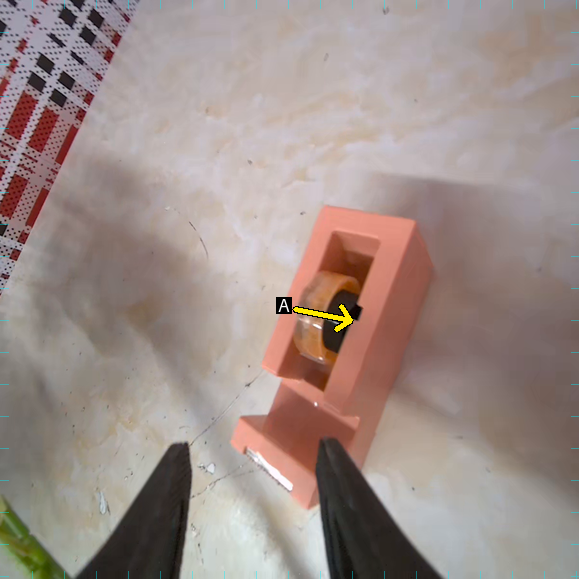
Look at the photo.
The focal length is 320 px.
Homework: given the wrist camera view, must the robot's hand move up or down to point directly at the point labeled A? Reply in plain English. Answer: Move up in the image.
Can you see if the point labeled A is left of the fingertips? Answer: no
